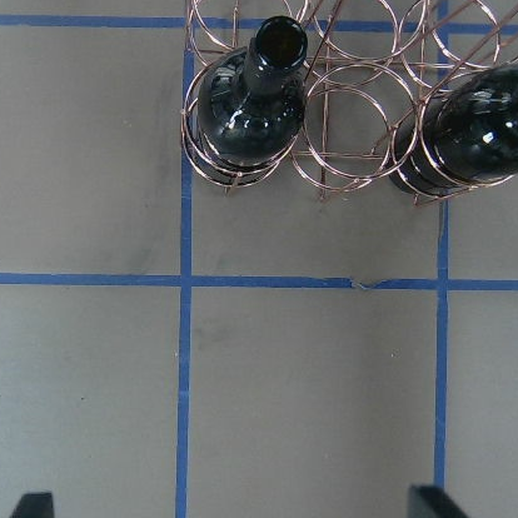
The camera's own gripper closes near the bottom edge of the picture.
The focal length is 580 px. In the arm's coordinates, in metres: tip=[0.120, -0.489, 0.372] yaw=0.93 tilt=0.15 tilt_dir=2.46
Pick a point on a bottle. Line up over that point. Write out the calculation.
Bottle: pixel (497, 125)
Spot straight below the gripper: (197, 374)
Error right in the picture ≈ 0.184 m
Error up in the picture ≈ 0.168 m
Picture right, in the arm's axes = (cos(yaw), sin(yaw)) = (cos(0.93), sin(0.93)) = (0.598, 0.802)
Picture up, in the arm's axes = (-sin(yaw), cos(yaw)) = (-0.802, 0.598)
Move = error right × picture right + error up × picture up = 0.184 × (0.598, 0.802) + 0.168 × (-0.802, 0.598) = (-0.025, 0.248) m
Goal = tip + move = (0.120, -0.489) + (-0.025, 0.248) = (0.095, -0.241) m
Distance to move = √((-0.025)² + 0.248²) = 0.249 m
Lined up to begin with (within 0.02 m)? 0.249 ≥ 0.02, so no
